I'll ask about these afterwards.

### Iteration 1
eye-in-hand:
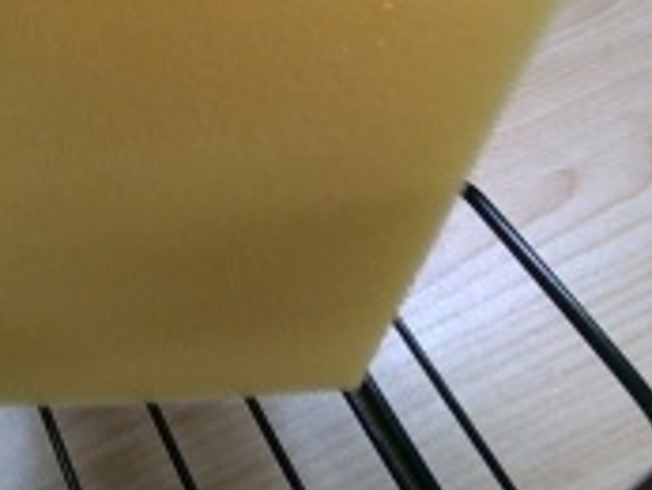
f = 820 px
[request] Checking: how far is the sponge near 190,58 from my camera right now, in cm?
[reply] 7.9 cm
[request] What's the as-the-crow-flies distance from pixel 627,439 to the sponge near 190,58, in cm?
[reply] 16.3 cm
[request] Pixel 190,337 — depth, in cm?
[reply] 12.8 cm

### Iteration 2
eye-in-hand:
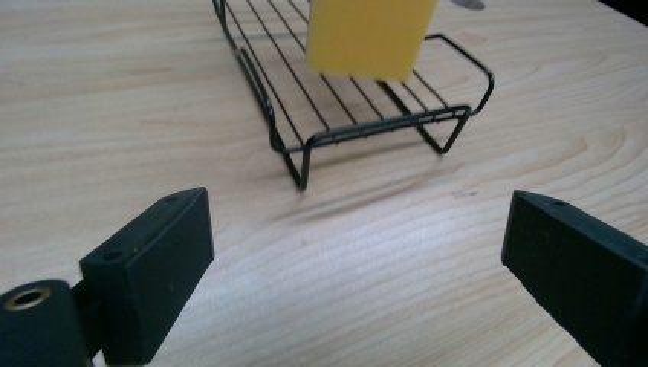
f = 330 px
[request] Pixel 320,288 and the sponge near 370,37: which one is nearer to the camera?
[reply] Pixel 320,288
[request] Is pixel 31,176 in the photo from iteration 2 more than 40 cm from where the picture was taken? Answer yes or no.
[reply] No
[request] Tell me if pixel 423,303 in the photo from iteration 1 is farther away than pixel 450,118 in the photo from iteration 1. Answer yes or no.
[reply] Yes
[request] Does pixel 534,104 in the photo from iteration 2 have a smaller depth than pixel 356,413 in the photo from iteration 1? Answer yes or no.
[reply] No
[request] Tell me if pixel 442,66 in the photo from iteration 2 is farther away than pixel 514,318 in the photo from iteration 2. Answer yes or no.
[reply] Yes
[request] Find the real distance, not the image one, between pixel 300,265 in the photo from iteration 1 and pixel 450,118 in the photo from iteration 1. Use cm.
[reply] 3.2 cm
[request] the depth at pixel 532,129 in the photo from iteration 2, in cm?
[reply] 27.2 cm
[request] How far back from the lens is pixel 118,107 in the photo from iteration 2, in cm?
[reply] 21.9 cm
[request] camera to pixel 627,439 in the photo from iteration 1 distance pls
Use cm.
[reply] 20.7 cm
